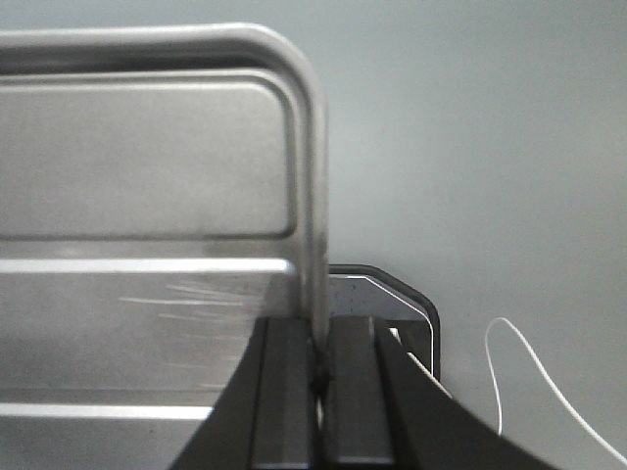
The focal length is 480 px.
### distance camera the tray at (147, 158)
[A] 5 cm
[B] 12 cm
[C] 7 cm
[B]

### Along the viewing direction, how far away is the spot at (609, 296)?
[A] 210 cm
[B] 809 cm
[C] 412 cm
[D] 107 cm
[D]

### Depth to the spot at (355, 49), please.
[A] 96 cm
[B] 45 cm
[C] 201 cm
[A]

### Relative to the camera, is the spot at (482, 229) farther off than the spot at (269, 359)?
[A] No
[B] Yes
[B]

